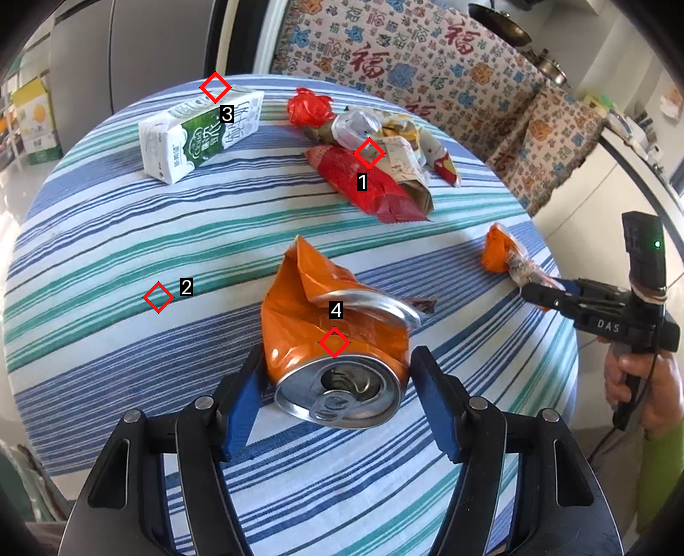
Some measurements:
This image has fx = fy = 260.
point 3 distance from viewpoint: 10.5 inches
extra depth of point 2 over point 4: 0.8 inches
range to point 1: 7.7 inches
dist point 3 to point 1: 10.7 inches
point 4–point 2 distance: 3.8 inches
